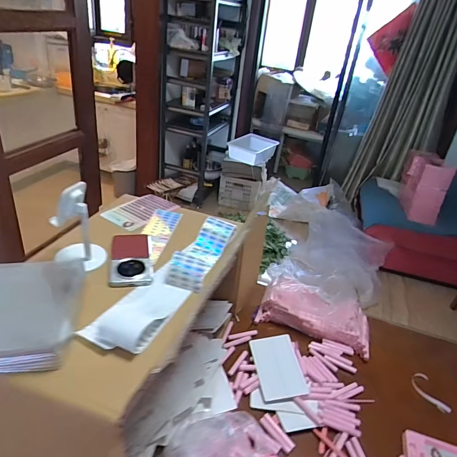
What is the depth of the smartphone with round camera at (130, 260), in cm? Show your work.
Endpoints: (129, 234), (129, 287)
Actual span ≈ 10.6 cm
Span in pixels = 287 - 234 = 53 px
Focal length ≈ 370 px
Depth = focal length · actual span / span in pixels = 370 · 10.6 / 53 = 74.0 cm
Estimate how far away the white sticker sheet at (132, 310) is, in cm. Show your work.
Endpoints: (76, 335), (169, 264)
Actual span ≈ 19.5 cm
Span in pixels = √((169 - 76)² + (335 - 264)²) = 117 px
Depth = focal length · actual span / span in pixels = 370 · 19.5 / 117 = 61.7 cm
